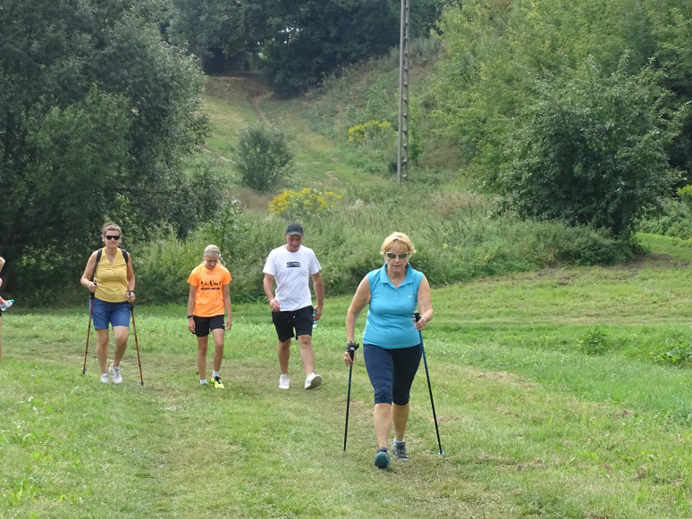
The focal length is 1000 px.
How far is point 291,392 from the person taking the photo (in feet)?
43.8

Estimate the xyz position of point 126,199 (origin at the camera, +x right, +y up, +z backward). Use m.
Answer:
(-6.37, 1.73, -29.25)

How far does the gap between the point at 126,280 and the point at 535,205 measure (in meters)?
22.2

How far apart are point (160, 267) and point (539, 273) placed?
1111cm

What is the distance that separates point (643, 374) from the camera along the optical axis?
48.3ft

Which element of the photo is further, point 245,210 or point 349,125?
point 349,125

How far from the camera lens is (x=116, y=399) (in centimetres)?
1221

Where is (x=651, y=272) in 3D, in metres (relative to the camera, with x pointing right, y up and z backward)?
(8.83, -0.39, -28.62)

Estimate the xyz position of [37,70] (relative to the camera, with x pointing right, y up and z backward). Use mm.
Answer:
(-8224, 5046, -26996)

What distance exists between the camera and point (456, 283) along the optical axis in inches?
1146

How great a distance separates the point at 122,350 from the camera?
1332 centimetres

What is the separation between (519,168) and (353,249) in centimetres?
700

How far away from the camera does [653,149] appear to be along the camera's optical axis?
103 feet

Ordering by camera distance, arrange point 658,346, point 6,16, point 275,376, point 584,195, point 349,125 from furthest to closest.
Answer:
point 349,125, point 584,195, point 6,16, point 658,346, point 275,376

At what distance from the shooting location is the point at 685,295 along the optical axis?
25.1 m

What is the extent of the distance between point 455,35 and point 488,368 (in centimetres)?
4342

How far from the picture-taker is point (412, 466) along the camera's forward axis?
9.00m

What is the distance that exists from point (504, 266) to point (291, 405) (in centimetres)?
1876

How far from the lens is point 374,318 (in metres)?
9.14

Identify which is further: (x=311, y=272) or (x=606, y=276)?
(x=606, y=276)

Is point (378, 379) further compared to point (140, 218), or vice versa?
point (140, 218)

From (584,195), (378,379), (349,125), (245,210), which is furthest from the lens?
(349,125)

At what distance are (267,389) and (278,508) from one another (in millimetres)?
6223
